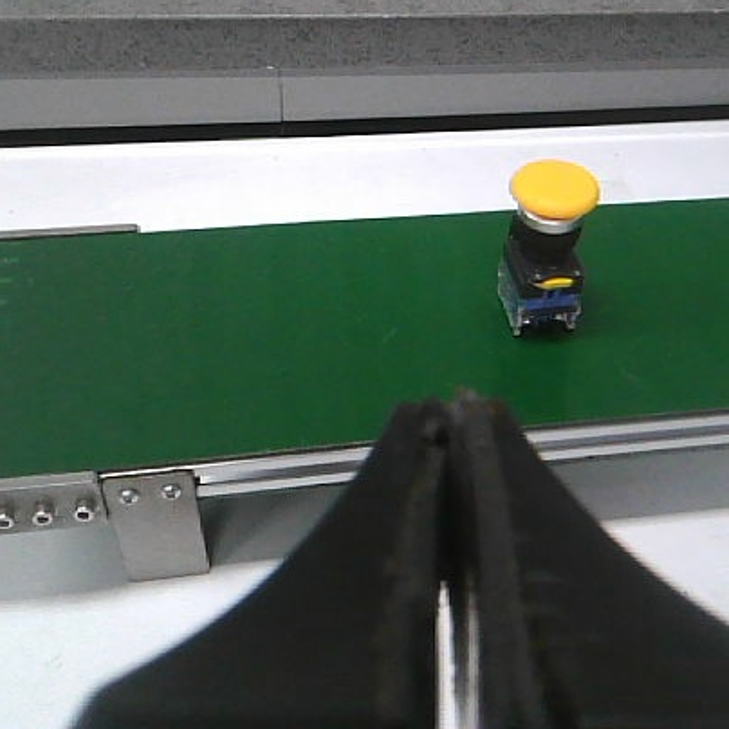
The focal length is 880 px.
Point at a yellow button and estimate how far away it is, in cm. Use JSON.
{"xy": [551, 188], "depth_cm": 36.5}
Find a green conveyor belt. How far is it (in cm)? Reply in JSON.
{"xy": [134, 349], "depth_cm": 38.7}
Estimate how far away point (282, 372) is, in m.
0.38
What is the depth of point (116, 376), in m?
0.38
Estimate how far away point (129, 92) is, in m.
0.62
